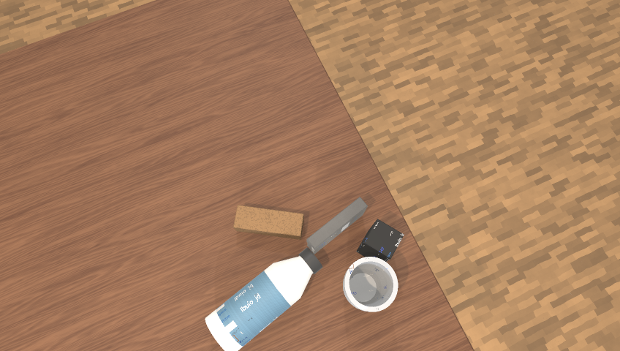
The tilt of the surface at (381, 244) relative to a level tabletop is 0 degrees.
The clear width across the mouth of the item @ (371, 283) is 4.6 centimeters.
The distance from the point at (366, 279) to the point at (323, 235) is 8.6 centimeters.
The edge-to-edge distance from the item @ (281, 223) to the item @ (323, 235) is 1.0 centimeters.
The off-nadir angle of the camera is 18 degrees.
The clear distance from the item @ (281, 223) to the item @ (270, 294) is 1.5 centimeters.
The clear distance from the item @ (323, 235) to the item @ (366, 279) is 4.0 centimeters.
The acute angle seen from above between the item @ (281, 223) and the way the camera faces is 83 degrees.
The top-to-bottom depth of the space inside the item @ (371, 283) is 7.4 centimeters.
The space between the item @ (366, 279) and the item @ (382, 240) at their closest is 0.6 centimeters.
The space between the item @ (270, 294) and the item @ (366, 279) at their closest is 2.8 centimeters.
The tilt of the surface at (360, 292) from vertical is 90 degrees.
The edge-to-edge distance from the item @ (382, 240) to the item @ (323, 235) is 2.0 centimeters.
